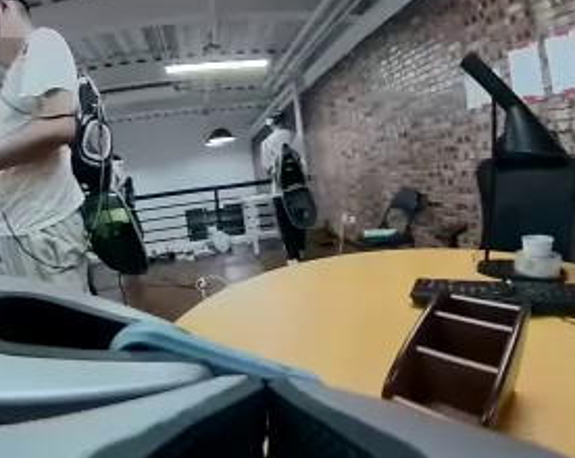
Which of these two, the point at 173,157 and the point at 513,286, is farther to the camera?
the point at 173,157

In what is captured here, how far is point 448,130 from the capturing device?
2.204 meters

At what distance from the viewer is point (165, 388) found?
91 mm

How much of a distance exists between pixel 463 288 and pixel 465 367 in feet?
1.228

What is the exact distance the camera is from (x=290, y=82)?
4769mm

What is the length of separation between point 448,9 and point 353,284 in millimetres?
2294

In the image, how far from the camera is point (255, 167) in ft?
16.558

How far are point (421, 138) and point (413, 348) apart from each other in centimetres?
259.5

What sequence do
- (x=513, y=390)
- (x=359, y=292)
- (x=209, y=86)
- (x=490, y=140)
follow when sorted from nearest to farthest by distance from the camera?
(x=513, y=390), (x=359, y=292), (x=490, y=140), (x=209, y=86)

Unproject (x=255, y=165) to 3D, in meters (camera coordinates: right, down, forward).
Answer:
(-0.524, -1.041, 5.054)

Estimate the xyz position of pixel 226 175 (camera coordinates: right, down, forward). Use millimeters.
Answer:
(-988, -858, 4957)

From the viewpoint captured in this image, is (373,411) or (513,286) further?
(513,286)

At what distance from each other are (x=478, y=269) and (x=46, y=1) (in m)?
3.799

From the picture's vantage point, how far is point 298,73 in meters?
4.691

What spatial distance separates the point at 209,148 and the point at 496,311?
4958mm

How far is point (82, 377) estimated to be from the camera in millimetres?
78

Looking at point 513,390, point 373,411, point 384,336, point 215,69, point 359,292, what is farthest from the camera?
point 215,69

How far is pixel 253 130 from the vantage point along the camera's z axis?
4.999m

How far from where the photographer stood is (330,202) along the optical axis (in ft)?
15.292

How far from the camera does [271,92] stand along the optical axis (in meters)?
4.950

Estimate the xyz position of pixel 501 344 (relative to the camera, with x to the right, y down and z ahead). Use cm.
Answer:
(21.7, 11.7, 27.8)

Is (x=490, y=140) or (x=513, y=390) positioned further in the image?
(x=490, y=140)

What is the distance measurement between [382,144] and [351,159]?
73.2 cm
